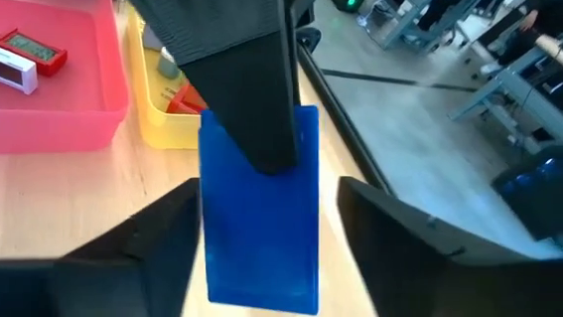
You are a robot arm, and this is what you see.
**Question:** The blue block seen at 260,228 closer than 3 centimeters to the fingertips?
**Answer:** Yes.

